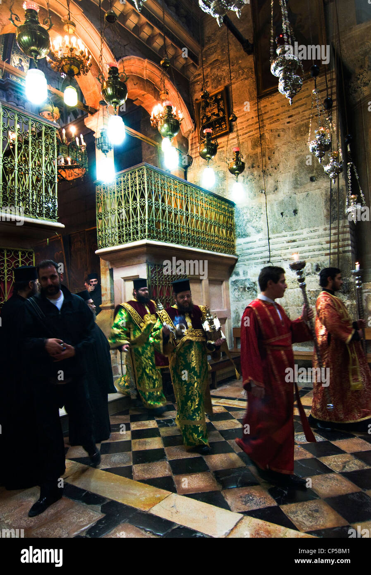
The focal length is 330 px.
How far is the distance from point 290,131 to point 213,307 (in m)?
4.76

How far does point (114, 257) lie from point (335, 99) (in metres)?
6.00

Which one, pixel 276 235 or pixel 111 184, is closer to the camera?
pixel 111 184

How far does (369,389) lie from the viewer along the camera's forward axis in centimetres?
390

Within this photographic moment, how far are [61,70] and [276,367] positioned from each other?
19.0 ft

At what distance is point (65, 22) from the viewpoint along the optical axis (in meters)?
5.30

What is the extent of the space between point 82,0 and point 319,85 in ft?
18.2

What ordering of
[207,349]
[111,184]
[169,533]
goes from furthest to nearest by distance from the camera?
[111,184], [207,349], [169,533]

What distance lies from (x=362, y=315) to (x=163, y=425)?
2903 mm

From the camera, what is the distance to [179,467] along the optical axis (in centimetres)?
314

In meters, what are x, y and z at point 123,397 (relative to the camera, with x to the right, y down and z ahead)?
(-1.01, 1.79, 5.28)

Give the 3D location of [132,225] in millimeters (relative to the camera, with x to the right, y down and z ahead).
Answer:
(-1039, -1214, 6383)

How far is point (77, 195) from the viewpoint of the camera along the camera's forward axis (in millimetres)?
11570

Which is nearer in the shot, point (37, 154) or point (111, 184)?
point (37, 154)

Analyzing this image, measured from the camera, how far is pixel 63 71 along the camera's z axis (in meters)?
5.39

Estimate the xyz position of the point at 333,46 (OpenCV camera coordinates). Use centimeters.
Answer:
(337, -546, 738)

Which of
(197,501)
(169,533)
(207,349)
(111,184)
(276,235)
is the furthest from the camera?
(276,235)

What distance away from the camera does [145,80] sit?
340 inches

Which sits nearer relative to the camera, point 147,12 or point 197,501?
point 197,501

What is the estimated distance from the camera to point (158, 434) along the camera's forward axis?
13.3 ft

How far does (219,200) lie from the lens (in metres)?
8.53

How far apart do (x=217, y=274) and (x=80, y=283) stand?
4.99 meters

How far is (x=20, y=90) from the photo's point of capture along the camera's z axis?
272 inches
